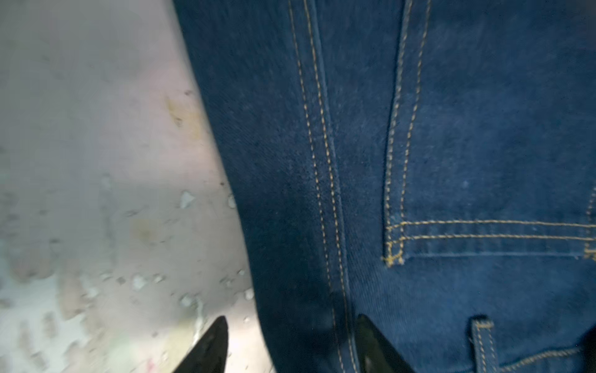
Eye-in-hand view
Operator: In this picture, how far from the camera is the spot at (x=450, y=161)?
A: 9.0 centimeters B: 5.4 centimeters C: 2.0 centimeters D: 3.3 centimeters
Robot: A
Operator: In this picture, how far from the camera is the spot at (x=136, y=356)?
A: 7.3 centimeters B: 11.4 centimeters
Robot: B
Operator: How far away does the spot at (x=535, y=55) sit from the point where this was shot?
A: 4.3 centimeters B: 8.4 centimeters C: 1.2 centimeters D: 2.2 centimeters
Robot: B
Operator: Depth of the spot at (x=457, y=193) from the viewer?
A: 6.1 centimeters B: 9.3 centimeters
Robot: B
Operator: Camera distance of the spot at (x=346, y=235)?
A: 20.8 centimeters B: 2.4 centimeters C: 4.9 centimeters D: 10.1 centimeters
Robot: D
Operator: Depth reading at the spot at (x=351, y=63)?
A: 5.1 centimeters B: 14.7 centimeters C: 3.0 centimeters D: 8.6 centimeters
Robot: D
